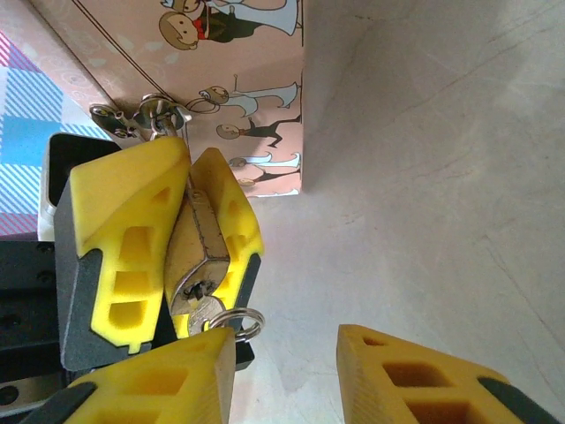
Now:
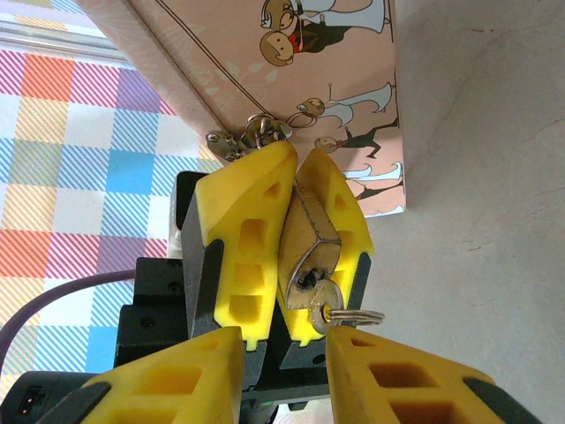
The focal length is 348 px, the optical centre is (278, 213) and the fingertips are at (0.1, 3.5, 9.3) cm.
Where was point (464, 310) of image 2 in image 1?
[340, 278]
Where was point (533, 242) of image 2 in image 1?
[389, 215]
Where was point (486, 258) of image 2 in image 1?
[357, 230]
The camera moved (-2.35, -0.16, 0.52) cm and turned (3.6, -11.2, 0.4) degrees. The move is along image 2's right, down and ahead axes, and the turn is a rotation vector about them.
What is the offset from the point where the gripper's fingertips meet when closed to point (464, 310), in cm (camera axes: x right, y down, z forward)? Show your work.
Match in image 1: (340, 278)
Lens distortion: small
Corrected for the turn = (340, 278) rotated by (-3.6, 11.2, -0.4) degrees = (416, 305)
Shift in x = 416 - 464 = -48 px
Pixels from centre = 416 - 278 = 138 px
Depth = (focal length * move right - pixels from centre * move ahead) / shift = (348 * (-2.35) - 138 * 0.52) / (-48) = (-817.8 - 71.76) / (-48) = -889.56 / (-48) = 18.5 cm
Right of the camera = (x - centre x) * depth / focal length = (464 - 278) * 18.5 / 348 = 9.9 cm
Down from the camera = (y - centre y) * depth / focal length = (310 - 213) * 18.5 / 348 = 5.2 cm
Offset = (right, down, depth) - fingertips = (9.9, 5.2, 18.5) - (0.1, 3.5, 9.3) = (9.8, 1.7, 9.2) cm
Between the fingers? no
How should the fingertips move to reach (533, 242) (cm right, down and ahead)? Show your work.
Match in image 1: (389, 215)
Lens distortion: small
Corrected for the turn = (389, 215) rotated by (-3.6, 11.2, -0.4) degrees = (471, 237)
Shift in x = 471 - 533 = -62 px
Pixels from centre = 471 - 278 = 193 px
Depth = (focal length * move right - pixels from centre * move ahead) / shift = (348 * (-2.35) - 193 * 0.52) / (-62) = (-817.8 - 100.36) / (-62) = -918.16 / (-62) = 14.8 cm
Right of the camera ~ 11.0 cm
Down from the camera ~ 1.3 cm
Offset = (right, down, depth) - fingertips = (11.0, 1.3, 14.8) - (0.1, 3.5, 9.3) = (10.9, -2.2, 5.5) cm
Between the fingers? no
